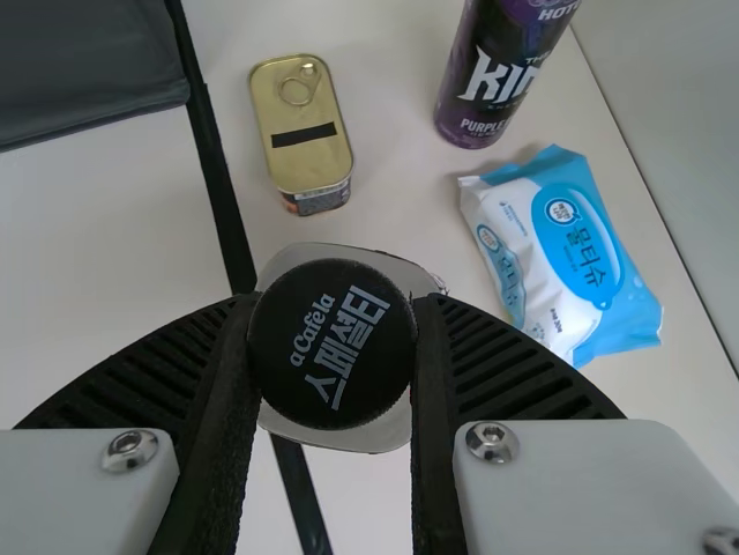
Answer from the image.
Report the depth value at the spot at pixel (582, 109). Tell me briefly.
Around 36.8 centimeters.

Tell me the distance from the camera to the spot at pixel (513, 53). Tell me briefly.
About 24.6 centimeters from the camera.

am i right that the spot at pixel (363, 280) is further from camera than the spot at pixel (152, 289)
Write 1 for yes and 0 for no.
0

